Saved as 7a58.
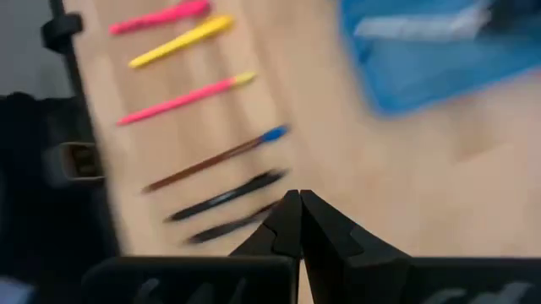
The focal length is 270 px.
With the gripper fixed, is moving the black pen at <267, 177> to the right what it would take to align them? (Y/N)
Y
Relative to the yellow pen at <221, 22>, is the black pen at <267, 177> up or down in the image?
down
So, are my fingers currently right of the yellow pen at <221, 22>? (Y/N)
Y
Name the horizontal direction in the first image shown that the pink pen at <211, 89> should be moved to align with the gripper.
right
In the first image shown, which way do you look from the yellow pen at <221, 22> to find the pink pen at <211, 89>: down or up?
down
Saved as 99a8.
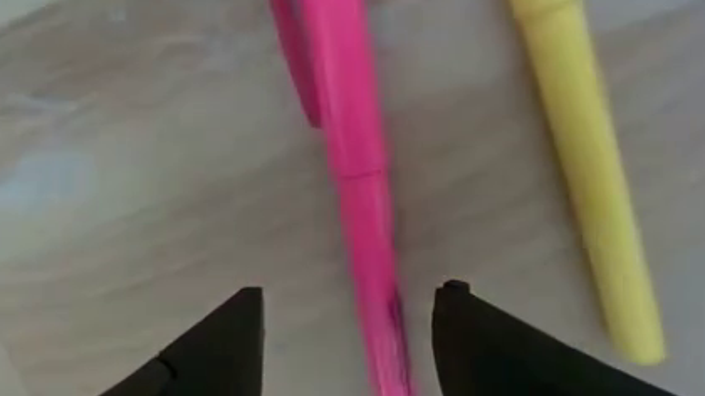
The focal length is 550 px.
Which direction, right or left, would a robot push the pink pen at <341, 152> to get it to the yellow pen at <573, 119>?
right
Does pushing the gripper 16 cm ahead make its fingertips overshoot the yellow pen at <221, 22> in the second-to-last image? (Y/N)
N
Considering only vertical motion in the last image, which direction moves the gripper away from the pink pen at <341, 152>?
down
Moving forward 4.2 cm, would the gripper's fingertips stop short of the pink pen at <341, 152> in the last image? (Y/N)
N
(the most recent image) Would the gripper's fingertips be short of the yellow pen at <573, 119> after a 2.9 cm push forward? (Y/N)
N
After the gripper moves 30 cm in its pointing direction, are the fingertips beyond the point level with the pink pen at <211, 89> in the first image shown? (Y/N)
Y
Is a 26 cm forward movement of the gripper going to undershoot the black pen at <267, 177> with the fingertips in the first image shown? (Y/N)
N
